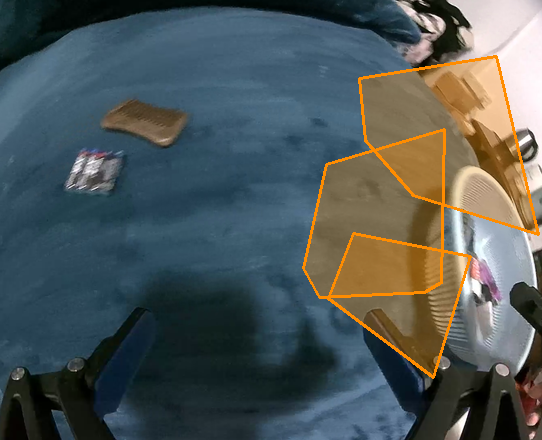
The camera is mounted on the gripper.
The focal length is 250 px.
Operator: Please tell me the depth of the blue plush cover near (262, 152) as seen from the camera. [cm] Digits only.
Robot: 24.5
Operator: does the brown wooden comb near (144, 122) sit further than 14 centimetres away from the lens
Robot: yes
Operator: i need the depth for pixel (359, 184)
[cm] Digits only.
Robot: 25.9
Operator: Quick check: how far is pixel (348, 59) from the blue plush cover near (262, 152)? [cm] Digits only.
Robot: 33.8
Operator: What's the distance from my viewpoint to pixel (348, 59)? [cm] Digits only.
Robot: 40.3
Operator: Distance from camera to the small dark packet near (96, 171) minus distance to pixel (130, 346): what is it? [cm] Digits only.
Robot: 11.0
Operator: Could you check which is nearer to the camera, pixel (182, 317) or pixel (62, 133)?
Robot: pixel (182, 317)
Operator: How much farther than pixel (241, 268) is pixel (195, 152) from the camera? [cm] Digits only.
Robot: 3.6
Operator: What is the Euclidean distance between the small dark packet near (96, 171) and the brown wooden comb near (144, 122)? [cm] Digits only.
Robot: 7.6
